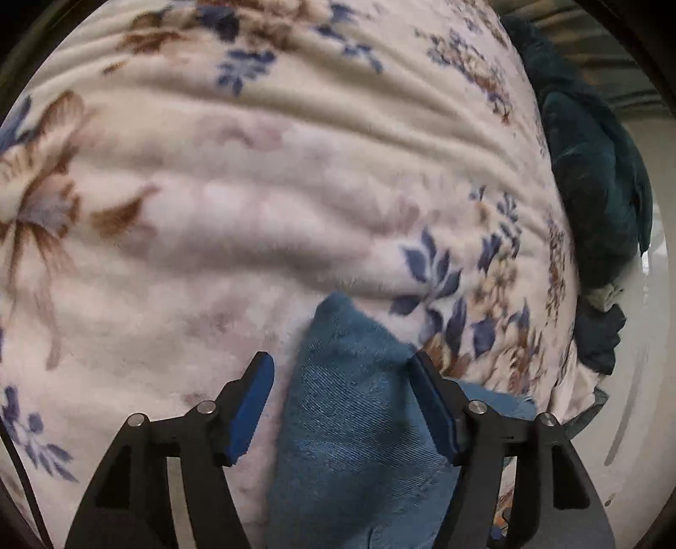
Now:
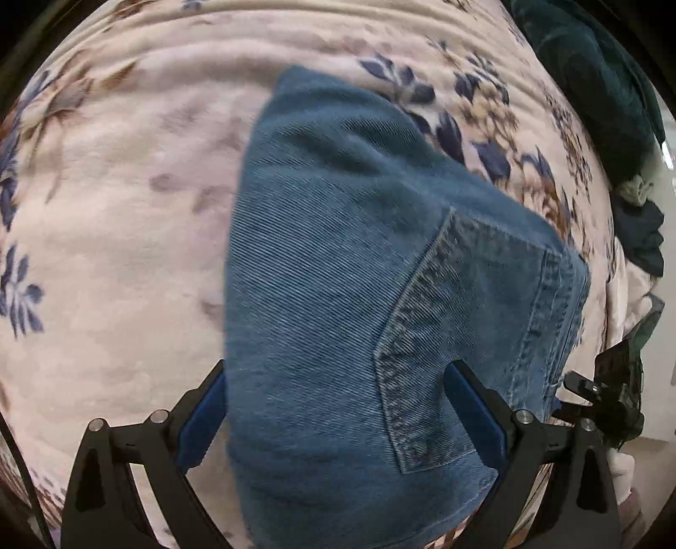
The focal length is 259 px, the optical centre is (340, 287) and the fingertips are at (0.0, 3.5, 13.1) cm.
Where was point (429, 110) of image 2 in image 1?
[448, 301]
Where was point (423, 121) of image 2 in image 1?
[439, 317]
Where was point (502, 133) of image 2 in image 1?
[501, 300]
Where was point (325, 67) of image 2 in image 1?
[371, 272]
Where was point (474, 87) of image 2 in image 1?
[494, 254]
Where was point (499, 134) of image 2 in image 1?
[498, 302]
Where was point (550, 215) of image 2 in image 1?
[515, 364]
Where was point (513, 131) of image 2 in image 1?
[510, 290]
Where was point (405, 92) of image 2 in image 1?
[436, 291]
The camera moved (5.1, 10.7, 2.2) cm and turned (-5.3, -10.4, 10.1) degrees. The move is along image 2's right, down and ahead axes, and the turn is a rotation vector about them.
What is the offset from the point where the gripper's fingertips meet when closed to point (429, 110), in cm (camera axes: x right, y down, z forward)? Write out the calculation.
Match in image 1: (448, 301)
Lens distortion: too large to triangulate
Depth ≈ 14.7 cm
Right of the camera ≈ 6.4 cm
Down from the camera ≈ -12.9 cm
From the fingertips = (right, down, depth) − fingertips = (6.4, -12.9, 14.7) − (0.0, 3.5, 13.1) = (6.4, -16.4, 1.6) cm
Would closing now pinch that exact spot? no
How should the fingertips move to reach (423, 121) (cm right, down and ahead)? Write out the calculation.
Match in image 1: (439, 317)
Lens distortion: too large to triangulate
Depth ≈ 14.6 cm
Right of the camera ≈ 5.8 cm
Down from the camera ≈ -11.5 cm
From the fingertips = (right, down, depth) − fingertips = (5.8, -11.5, 14.6) − (0.0, 3.5, 13.1) = (5.8, -15.0, 1.5) cm
Would closing now pinch that exact spot? no
